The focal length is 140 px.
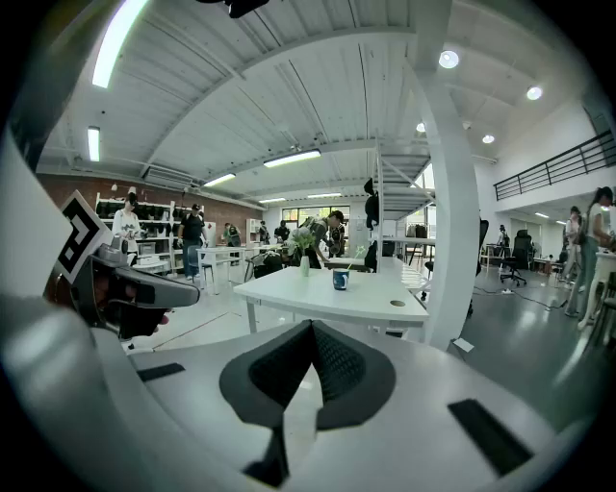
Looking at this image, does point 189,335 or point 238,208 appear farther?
point 238,208

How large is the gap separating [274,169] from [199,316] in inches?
167.58

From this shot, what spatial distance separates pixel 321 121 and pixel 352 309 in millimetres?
2974

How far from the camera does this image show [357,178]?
4.785m

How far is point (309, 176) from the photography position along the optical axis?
4.759 metres

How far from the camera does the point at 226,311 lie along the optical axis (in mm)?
2120

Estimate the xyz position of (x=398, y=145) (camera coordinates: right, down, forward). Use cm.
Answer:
(88.4, -99.2, 112.5)

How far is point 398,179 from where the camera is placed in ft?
6.272

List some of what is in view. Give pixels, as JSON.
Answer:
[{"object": "thin pale-green stick", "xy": [349, 266]}]

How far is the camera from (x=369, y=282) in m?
0.828

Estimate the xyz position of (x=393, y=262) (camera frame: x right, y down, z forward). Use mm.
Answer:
(1509, 297, 2388)

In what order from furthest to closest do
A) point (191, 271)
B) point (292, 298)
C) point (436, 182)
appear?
point (191, 271), point (436, 182), point (292, 298)

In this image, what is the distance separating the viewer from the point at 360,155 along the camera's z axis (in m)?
3.279

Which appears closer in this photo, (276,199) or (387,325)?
(387,325)

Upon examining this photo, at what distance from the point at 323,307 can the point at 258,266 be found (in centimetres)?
260.8

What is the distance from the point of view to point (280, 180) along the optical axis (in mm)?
5026

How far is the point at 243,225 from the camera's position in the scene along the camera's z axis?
18.767 ft

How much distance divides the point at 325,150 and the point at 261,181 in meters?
3.035
